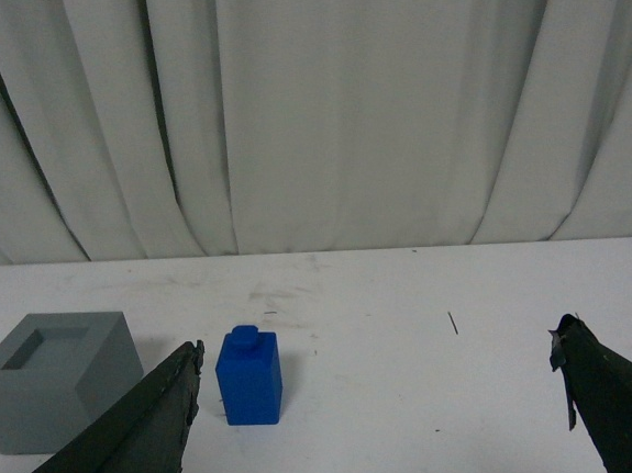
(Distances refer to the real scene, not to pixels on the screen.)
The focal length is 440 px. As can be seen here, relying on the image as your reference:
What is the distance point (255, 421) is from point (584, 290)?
0.422 m

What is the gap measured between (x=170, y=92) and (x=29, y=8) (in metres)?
0.147

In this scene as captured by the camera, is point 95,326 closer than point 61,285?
Yes

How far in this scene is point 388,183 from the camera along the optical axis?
554 millimetres

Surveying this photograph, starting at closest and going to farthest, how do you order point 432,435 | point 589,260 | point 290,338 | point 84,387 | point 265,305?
point 84,387 < point 432,435 < point 290,338 < point 265,305 < point 589,260

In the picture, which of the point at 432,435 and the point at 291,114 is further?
the point at 291,114

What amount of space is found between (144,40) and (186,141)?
0.111 meters

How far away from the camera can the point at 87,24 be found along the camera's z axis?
0.432m

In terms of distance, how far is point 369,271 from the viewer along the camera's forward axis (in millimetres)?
581

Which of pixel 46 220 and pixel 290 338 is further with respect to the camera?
pixel 46 220

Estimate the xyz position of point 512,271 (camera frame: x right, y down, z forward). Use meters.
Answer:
(0.259, 0.046, 0.567)

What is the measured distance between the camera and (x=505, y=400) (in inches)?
15.41

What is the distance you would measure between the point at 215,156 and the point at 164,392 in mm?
474

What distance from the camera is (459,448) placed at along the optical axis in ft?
1.152

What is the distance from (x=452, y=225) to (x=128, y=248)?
45.4 cm

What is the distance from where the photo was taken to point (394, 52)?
459mm

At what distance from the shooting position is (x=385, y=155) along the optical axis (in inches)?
20.80

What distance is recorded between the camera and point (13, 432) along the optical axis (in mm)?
350

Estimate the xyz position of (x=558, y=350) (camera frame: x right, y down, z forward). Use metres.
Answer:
(0.057, 0.027, 0.100)

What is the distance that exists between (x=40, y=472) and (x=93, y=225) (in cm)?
59.0

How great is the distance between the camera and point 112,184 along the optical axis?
554 millimetres

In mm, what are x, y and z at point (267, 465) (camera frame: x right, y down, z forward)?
(-39, 184, 346)

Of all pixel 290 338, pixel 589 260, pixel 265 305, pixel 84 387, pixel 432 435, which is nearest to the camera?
pixel 84 387
